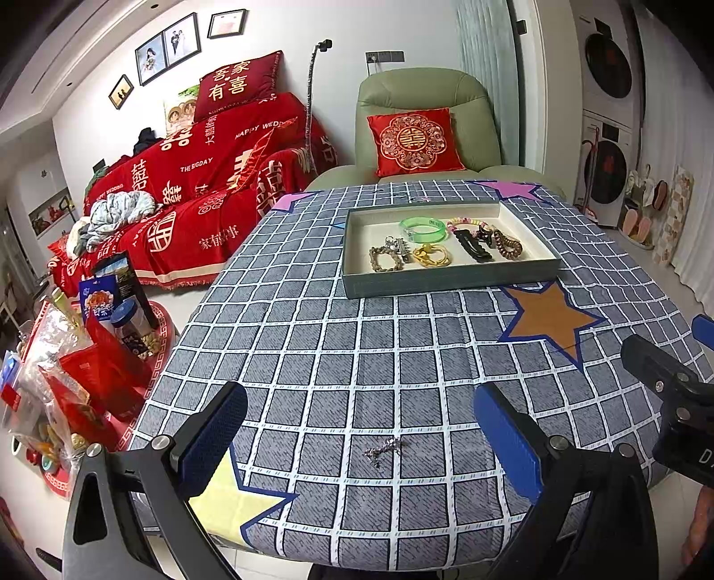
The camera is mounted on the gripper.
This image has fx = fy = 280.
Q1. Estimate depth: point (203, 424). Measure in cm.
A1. 7.3cm

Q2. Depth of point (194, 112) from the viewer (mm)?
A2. 1357mm

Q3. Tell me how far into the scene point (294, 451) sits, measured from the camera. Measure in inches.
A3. 7.8in

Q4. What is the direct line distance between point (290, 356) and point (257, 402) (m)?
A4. 0.061m

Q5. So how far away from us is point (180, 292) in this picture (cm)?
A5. 146.7cm

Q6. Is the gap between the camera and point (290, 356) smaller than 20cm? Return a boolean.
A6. False

